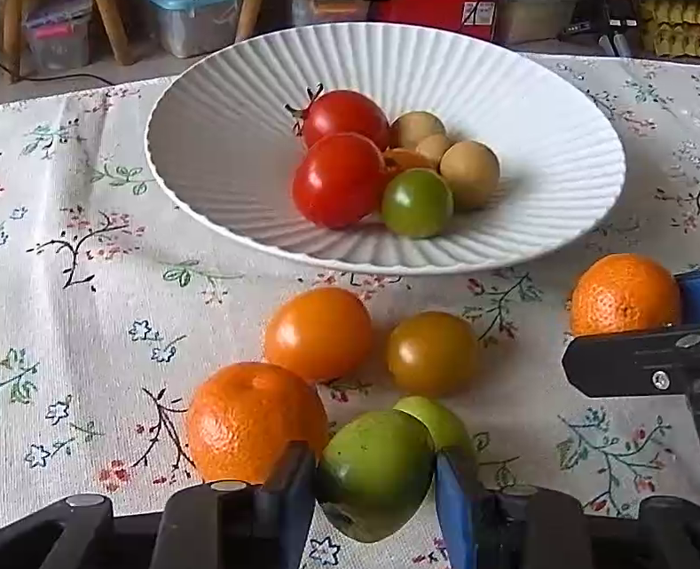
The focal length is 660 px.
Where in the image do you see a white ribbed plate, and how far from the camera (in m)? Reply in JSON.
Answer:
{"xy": [527, 117], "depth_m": 0.321}

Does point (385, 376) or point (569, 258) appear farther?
point (569, 258)

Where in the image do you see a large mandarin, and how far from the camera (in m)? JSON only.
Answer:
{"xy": [252, 421], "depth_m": 0.175}

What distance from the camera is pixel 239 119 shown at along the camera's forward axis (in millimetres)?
312

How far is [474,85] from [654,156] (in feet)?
0.43

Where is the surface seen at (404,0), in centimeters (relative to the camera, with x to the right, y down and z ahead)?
(10.1, -54.8, 119.1)

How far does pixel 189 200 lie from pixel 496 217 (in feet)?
0.41

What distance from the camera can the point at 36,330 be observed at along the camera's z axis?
0.24 meters

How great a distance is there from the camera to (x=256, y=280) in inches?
10.40

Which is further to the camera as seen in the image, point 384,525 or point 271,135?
point 271,135

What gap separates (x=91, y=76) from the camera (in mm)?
1114

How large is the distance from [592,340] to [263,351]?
11.8cm

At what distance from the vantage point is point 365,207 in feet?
0.82

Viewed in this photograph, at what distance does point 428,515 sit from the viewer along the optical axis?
19.4cm

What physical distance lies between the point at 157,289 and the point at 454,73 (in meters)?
0.20

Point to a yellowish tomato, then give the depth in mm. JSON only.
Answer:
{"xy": [431, 352], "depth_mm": 217}

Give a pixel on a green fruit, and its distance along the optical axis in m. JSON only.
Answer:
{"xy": [376, 474], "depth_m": 0.140}

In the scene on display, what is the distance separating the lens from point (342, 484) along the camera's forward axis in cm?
14.1

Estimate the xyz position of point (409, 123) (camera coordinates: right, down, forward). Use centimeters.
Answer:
(2.8, -7.7, 30.8)

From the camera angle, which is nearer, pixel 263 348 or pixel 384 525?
pixel 384 525

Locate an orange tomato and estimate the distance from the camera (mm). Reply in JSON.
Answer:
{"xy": [318, 332], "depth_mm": 218}

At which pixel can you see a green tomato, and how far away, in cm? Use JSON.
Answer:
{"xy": [416, 203], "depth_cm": 24.5}

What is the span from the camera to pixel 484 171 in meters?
0.27
